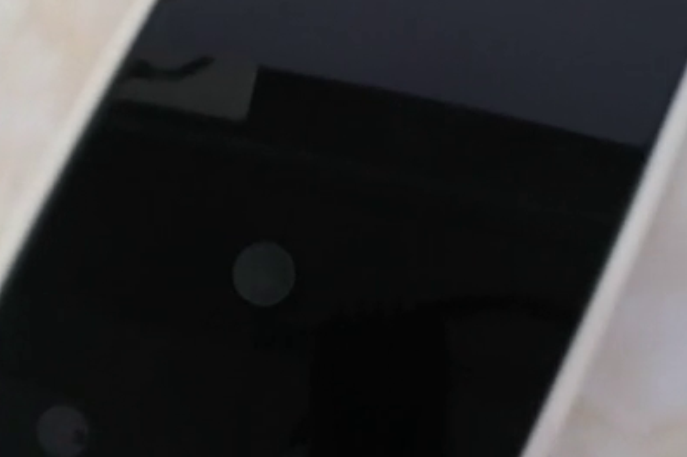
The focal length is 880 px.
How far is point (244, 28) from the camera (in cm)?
12.1
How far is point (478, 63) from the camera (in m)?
0.120
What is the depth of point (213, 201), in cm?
11.7
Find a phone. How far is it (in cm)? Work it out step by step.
Location: (291, 331)
Edge pixels: (116, 77), (605, 313)
Size in the image = √((605 − 116)² + (313 − 77)²) = 543 px
Actual size ≈ 7.5 cm
Depth = focal length × actual size ÷ size in the image = 880 × 7.5 ÷ 543 = 12.2 cm
